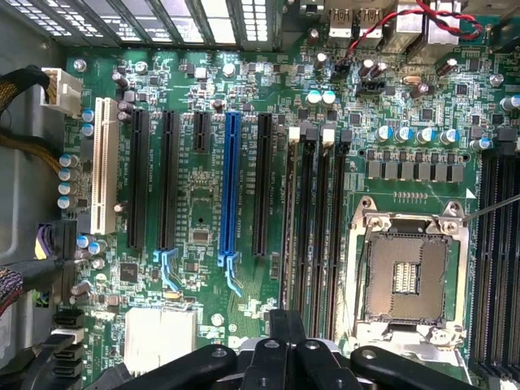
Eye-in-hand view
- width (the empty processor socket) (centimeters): 5
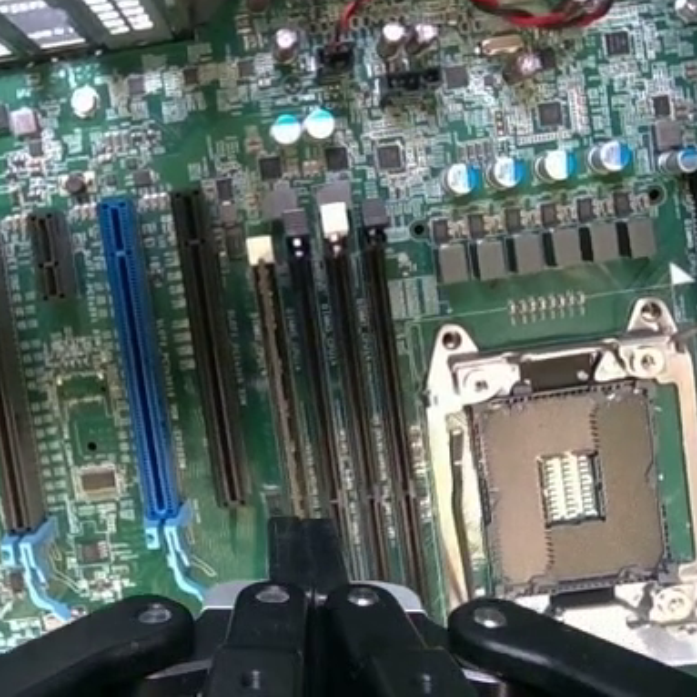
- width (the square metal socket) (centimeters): 4
